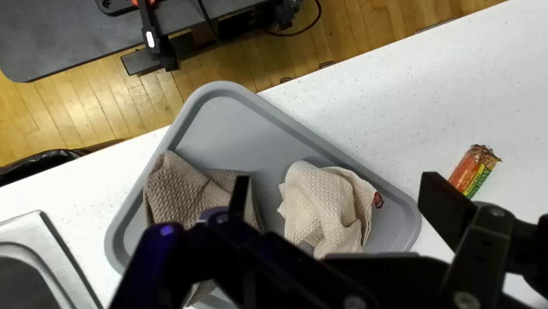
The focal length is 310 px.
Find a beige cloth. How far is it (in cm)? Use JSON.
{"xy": [324, 209], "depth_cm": 38.5}
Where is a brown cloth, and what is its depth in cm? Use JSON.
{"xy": [183, 191], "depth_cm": 39.4}
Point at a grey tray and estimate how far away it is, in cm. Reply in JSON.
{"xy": [231, 133], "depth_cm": 43.5}
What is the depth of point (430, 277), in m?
0.09
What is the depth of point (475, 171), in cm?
49.6
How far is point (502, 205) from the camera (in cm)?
54.7
